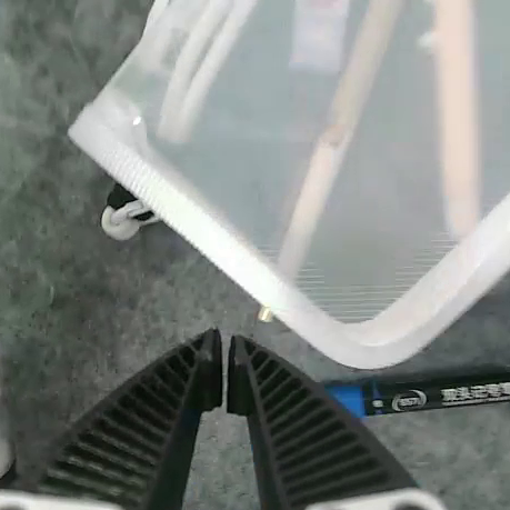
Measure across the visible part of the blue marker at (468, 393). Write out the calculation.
Actual size ≈ 1.1 cm
Endpoints: (467, 374), (469, 405)
Apparent size = √((469 − 467)² + (405 − 374)²) = 31 px
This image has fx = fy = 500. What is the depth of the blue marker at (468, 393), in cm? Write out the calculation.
Distance = focal length × actual size / apparent size = 500 × 1.1 / 31 = 17.7 cm
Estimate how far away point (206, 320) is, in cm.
19.4
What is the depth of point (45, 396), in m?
0.208
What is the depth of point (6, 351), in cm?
20.6
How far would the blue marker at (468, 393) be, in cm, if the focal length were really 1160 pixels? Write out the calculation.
Distance = focal length × actual size / apparent size = 1160 × 1.1 / 31 = 41.2 cm
